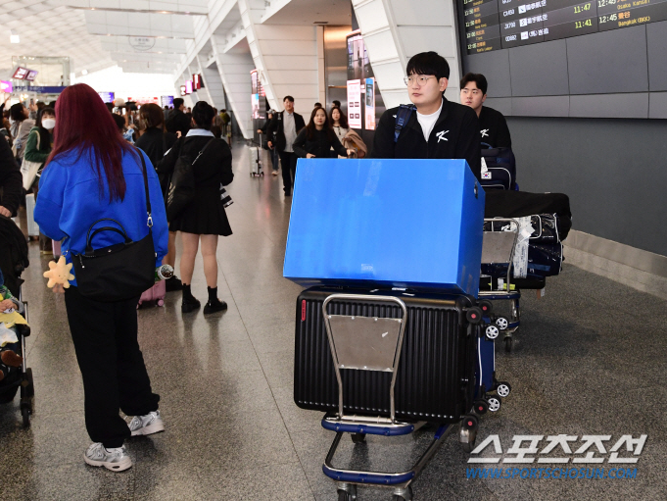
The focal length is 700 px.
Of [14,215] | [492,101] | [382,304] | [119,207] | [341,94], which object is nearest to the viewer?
[382,304]

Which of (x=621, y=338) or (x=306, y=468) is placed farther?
(x=621, y=338)

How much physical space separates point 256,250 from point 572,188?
367 cm

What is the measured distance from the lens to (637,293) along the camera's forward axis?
237 inches

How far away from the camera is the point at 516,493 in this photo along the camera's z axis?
9.35ft

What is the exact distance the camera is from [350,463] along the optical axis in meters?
3.13

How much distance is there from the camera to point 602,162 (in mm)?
7033

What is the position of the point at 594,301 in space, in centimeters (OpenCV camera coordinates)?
(216, 42, 583)

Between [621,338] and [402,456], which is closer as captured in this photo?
[402,456]

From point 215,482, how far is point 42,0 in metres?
34.5

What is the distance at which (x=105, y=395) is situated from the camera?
10.3ft

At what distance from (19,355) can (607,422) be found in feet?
9.70

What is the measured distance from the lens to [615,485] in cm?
290

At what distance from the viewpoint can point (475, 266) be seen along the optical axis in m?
2.82

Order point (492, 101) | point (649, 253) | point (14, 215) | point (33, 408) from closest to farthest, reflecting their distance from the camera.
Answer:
point (33, 408) → point (14, 215) → point (649, 253) → point (492, 101)

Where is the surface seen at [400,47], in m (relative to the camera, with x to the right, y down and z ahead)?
(0.89, -2.70, 9.35)

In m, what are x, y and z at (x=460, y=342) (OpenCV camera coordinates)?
(0.44, 0.32, 2.45)

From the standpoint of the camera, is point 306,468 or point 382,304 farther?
point 306,468

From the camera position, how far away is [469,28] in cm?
908

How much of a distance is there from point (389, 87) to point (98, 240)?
773 centimetres

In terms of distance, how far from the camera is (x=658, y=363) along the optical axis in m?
4.34

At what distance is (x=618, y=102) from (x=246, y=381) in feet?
14.7

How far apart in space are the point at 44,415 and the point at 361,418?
2.05 metres
